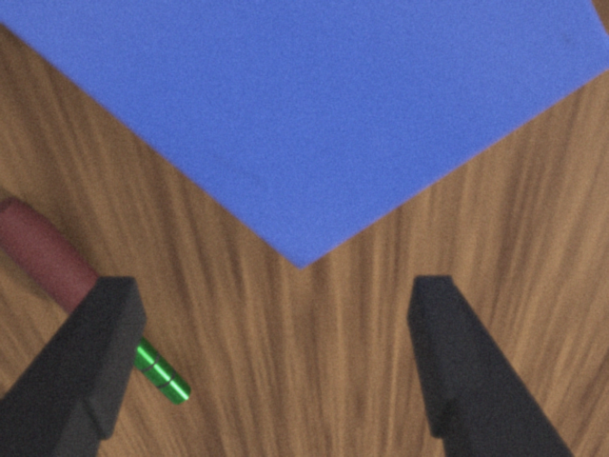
viewer distance to the plug at x=71, y=281 - 4.3 in
camera-to-spot at pixel x=230, y=227 distance - 4.4 in
depth offset the spot at pixel x=126, y=400 relative to the spot at pixel x=571, y=98 - 2.2 in
depth to the spot at pixel x=70, y=198 - 4.2 in
camera-to-spot at pixel x=304, y=288 distance - 4.9 in
the spot at pixel x=418, y=77 distance to camera - 1.7 in
measured depth of the spot at pixel x=135, y=267 - 4.7 in
